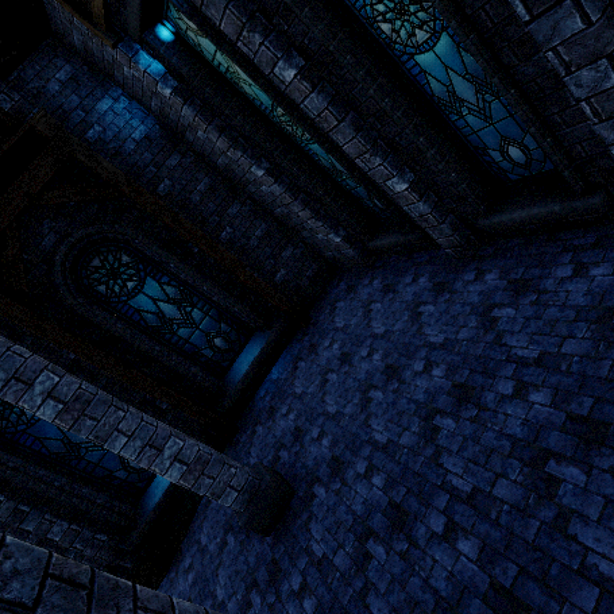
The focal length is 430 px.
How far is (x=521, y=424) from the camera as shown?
3.87 metres

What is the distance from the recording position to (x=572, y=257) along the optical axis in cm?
458

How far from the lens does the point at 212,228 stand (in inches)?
373

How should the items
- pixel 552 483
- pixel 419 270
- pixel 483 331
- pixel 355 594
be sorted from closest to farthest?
pixel 552 483, pixel 355 594, pixel 483 331, pixel 419 270

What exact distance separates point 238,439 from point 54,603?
7.55 m

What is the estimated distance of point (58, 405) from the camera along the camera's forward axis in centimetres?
523

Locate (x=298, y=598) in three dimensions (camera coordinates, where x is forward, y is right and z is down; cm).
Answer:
(491, -7, 332)

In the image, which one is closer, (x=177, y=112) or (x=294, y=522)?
(x=294, y=522)

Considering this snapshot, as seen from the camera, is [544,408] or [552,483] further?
[544,408]

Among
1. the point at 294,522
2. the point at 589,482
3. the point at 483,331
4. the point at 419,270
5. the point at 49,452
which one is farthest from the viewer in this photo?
the point at 49,452

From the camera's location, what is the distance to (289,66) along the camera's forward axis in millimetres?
5067

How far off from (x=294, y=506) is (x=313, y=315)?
474 cm

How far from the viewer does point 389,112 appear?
16.0 ft

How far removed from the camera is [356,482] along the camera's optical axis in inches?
208

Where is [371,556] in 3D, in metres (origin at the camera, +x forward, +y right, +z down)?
(4.41, 0.69, 2.59)

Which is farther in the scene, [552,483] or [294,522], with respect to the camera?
[294,522]

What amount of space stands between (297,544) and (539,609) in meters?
3.27

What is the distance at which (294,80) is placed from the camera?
517cm

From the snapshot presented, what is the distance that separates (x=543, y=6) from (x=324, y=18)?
236 centimetres

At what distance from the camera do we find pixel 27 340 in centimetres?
836

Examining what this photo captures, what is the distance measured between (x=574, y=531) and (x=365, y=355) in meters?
4.21

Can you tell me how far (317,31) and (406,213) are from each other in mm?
3051

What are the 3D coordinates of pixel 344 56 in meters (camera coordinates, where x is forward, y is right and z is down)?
(4.60, 0.43, -2.67)
